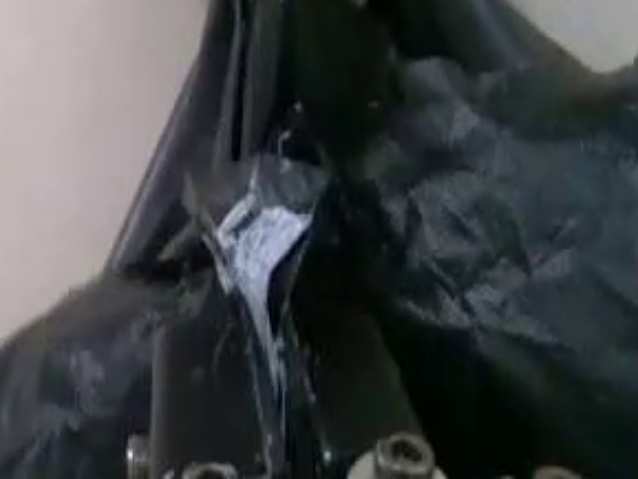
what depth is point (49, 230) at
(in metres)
0.200 m.

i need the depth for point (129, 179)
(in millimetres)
193 mm.

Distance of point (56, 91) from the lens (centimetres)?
19.4 cm.

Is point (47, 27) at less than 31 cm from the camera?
Yep.

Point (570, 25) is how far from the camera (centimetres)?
17.2 cm.

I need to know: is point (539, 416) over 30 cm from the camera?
Nope.

